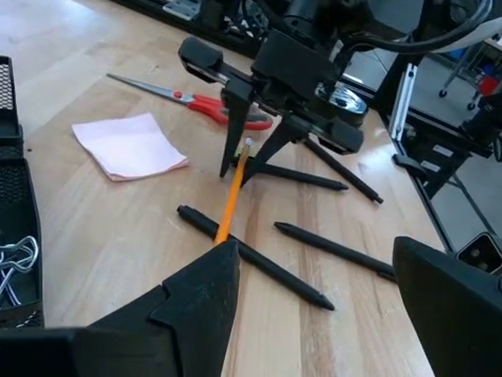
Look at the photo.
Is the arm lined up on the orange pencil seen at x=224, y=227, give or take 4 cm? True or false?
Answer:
false
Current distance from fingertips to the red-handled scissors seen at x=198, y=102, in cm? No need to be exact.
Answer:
around 34 cm
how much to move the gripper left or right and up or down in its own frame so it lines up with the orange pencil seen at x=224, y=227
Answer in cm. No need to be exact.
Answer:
6 cm left, 7 cm down
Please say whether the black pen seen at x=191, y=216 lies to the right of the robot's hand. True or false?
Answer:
false
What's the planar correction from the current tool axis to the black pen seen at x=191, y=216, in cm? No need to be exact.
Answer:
8 cm left, 5 cm down
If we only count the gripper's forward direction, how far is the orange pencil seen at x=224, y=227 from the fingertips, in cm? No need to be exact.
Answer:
around 15 cm
